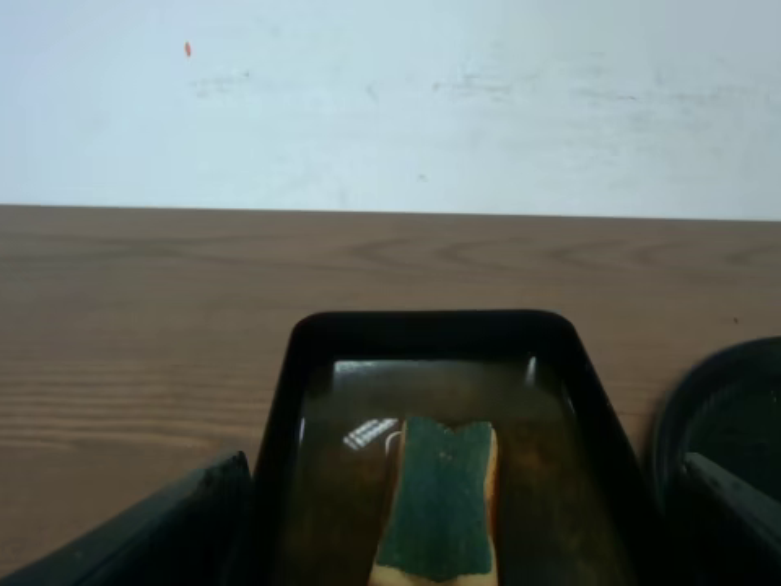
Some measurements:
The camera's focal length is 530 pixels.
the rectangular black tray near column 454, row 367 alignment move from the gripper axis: Left: 5 millimetres, then down: 136 millimetres.
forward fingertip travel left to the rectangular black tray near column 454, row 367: 239 millimetres.
